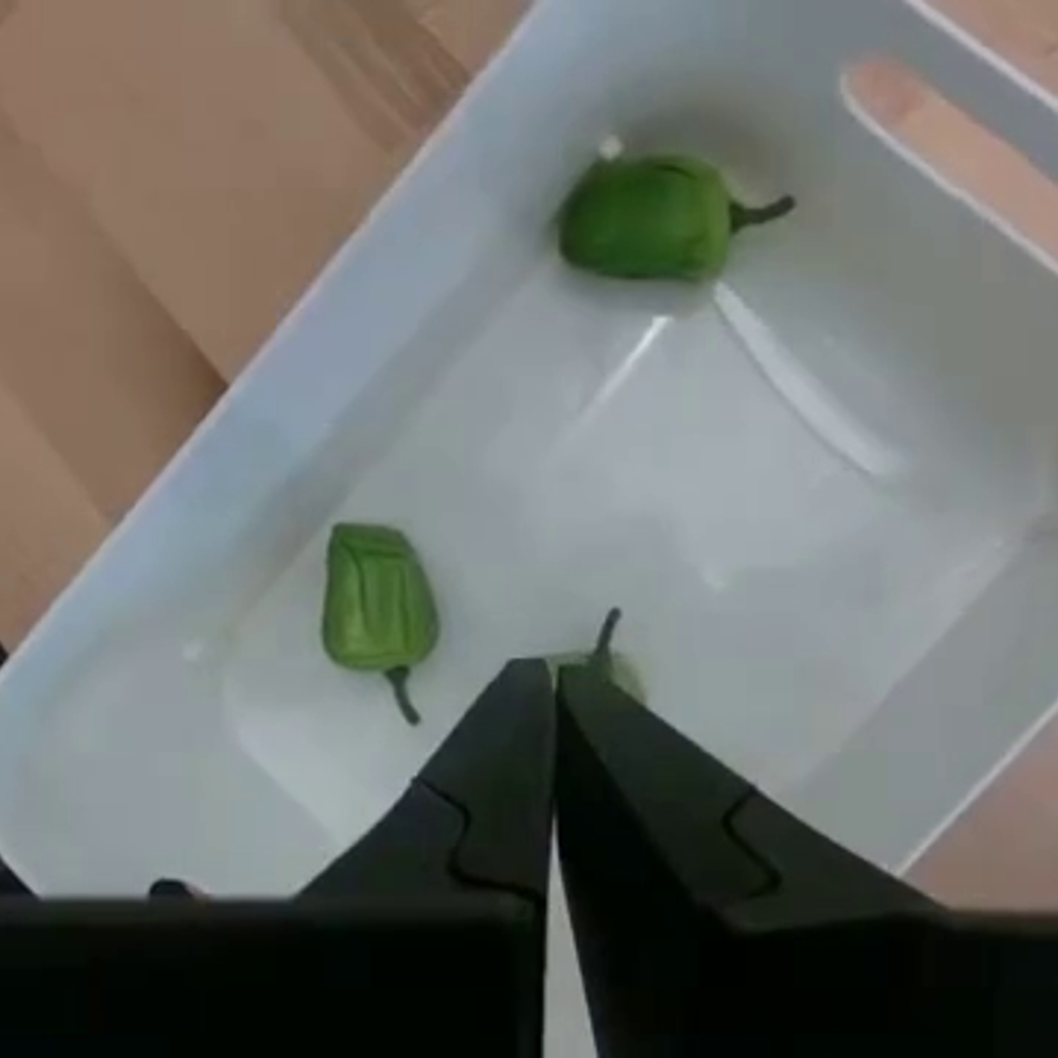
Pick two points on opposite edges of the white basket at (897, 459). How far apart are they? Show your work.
True size ≈ 13.9 cm
Edge pixels: (309, 293), (955, 813)
Size in pixels = sqrt((955 - 309)^2 + (813 - 293)^2) = 829 px
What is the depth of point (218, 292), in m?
0.240
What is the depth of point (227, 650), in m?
0.237
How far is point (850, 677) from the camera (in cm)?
21.5
